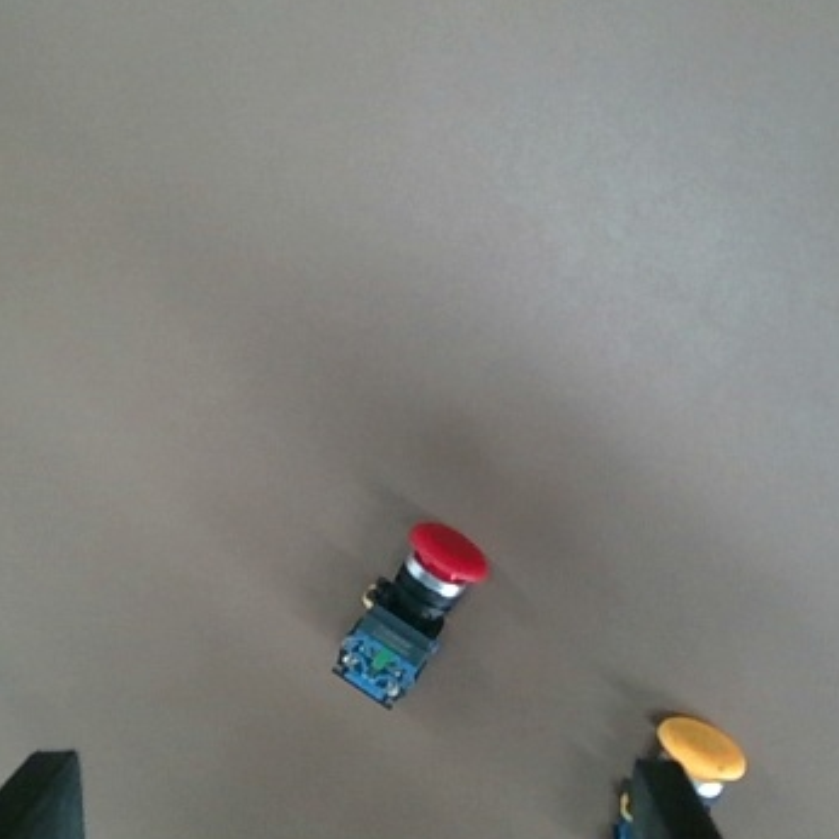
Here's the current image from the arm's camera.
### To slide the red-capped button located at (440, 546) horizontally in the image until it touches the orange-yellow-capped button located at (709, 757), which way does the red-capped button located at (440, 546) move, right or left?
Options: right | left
right

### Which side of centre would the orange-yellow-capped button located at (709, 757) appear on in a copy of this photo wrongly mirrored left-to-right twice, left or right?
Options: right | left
right

